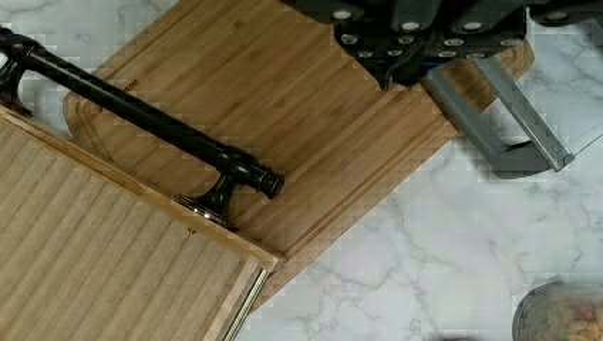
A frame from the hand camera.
How far apart are the darker cutting board located at (297, 107) and the point at (60, 317) in real space, point to point?
(A) 11.7 in (B) 2.6 in (C) 1.2 in (D) 5.5 in
Answer: (A)
How far away does the darker cutting board located at (297, 107) sit from the point where this was shot?
(A) 17.5 in (B) 104.3 in (C) 57.6 in (D) 31.8 in
Answer: (A)
Given the point at (202, 198) and the point at (465, 256), return the one farther from the camera.
(A) the point at (202, 198) (B) the point at (465, 256)
Answer: (B)
Give the depth of the point at (317, 118) relative to the camera.
(A) 17.4 in (B) 8.2 in (C) 36.8 in (D) 3.9 in
Answer: (A)
What is the true 3D distance from the point at (202, 198) to the point at (7, 162)?
(A) 8.8 in (B) 16.2 in
Answer: (A)
For this image, determine the depth of the point at (14, 36).
(A) 9.0 in (B) 29.2 in (C) 16.3 in
Answer: (C)
What is the depth value of the point at (579, 158)?
(A) 174.6 in (B) 37.3 in (C) 17.3 in (D) 80.7 in
Answer: (C)
